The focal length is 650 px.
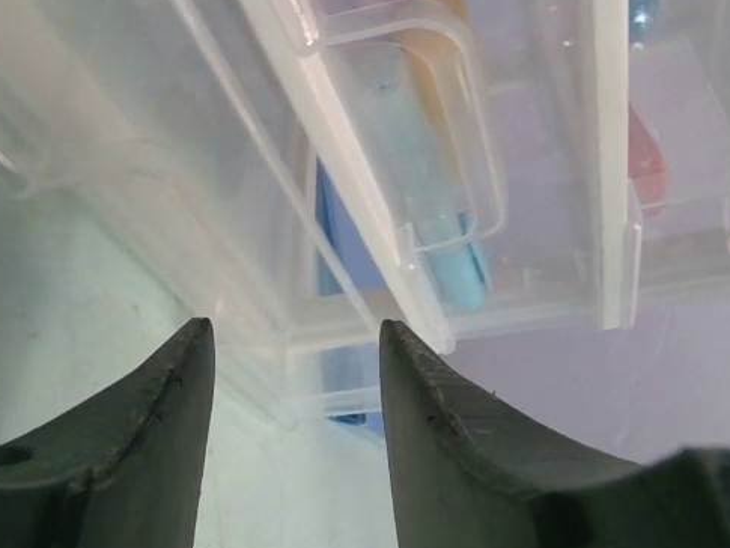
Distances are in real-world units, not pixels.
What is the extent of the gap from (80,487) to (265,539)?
0.652 feet

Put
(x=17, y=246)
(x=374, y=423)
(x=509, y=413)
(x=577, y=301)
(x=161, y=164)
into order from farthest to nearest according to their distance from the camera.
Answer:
(x=374, y=423), (x=577, y=301), (x=161, y=164), (x=17, y=246), (x=509, y=413)

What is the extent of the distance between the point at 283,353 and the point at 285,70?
0.171 metres

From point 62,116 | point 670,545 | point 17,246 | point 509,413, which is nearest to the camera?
point 670,545

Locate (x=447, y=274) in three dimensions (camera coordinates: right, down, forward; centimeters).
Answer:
(2.6, 0.0, 21.4)

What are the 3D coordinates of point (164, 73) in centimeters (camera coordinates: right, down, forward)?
(-7.2, -7.2, 22.5)

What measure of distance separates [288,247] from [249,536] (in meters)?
0.135

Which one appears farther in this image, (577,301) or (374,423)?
(374,423)

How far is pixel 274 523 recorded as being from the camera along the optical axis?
0.250 meters

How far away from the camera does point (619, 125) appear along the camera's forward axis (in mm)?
150

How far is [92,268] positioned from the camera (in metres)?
0.168

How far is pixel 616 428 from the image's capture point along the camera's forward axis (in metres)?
0.634

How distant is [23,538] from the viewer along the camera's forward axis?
48 millimetres

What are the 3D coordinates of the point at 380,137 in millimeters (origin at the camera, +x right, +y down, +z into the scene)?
(3, -34, 161)

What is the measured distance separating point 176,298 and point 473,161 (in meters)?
0.104

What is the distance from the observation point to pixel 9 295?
0.453 ft

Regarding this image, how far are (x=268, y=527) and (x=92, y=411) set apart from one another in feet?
0.568

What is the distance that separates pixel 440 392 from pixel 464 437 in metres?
0.018

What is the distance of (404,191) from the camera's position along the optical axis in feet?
0.582

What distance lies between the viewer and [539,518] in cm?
4.9

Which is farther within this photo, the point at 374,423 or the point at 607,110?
the point at 374,423

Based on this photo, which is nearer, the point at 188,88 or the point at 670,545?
the point at 670,545

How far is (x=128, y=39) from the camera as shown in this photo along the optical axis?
20.4 centimetres
